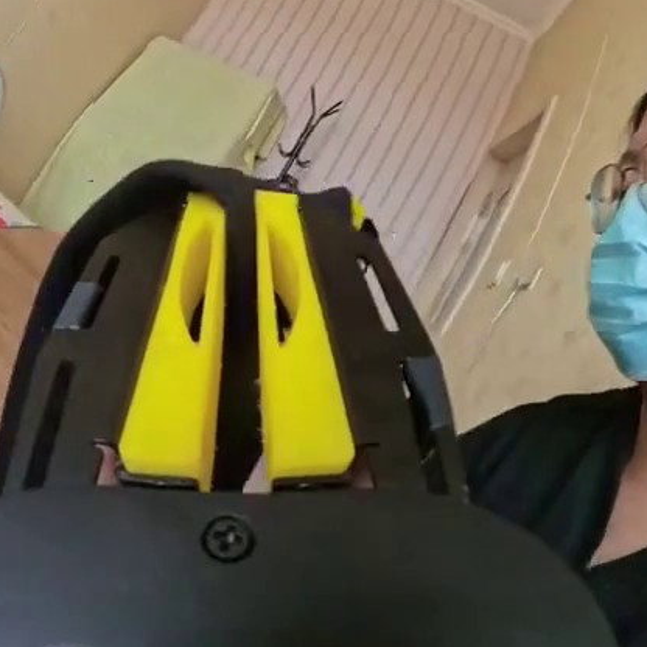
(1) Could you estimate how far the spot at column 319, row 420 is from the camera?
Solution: 0.08 m.
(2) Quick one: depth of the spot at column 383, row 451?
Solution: 0.07 m.
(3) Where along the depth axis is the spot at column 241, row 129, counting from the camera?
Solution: 2.24 m.
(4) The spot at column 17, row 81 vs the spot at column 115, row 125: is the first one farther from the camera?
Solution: Nope.
